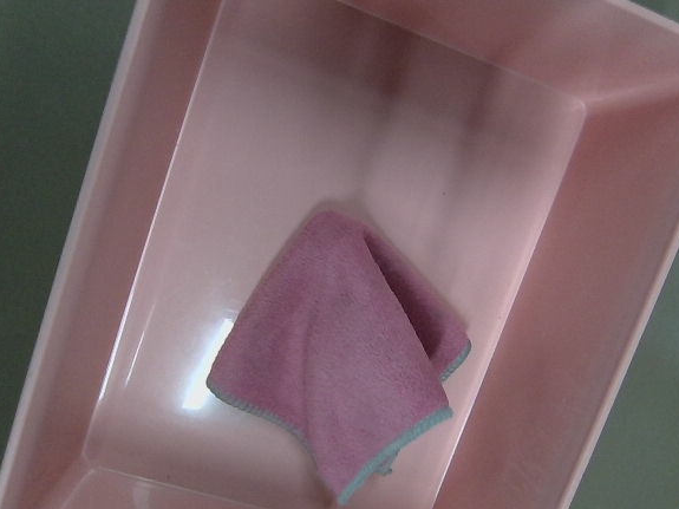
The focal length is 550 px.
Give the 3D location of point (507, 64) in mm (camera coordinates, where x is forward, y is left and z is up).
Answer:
(314, -96, 109)

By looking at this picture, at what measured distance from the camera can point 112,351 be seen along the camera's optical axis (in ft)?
1.032

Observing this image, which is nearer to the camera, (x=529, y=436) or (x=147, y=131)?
(x=147, y=131)

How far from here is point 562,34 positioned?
261 mm

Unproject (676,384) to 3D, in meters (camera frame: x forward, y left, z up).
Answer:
(0.362, -0.224, -0.086)

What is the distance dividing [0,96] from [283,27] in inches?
6.16

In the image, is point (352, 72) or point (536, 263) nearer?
point (352, 72)

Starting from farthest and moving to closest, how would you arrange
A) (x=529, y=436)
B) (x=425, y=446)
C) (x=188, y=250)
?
(x=425, y=446)
(x=188, y=250)
(x=529, y=436)

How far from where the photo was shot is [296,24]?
30.2cm

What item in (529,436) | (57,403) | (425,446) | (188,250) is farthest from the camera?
(425,446)

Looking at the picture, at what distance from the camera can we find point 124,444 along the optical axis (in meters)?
0.324

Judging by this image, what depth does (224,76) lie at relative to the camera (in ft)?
0.992

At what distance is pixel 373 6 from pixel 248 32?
0.228 ft

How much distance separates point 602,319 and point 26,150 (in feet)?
1.029

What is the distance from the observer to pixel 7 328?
30.9 cm

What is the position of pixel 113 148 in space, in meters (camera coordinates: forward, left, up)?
(0.218, 0.090, 0.042)

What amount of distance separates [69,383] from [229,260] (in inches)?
4.10

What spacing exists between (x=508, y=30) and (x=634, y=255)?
0.127 m

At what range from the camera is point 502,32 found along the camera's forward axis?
11.00 inches

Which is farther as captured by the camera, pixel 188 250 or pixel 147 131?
pixel 188 250

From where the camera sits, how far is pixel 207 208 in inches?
12.23

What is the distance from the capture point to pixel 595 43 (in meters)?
0.258

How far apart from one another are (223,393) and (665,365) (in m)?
0.285
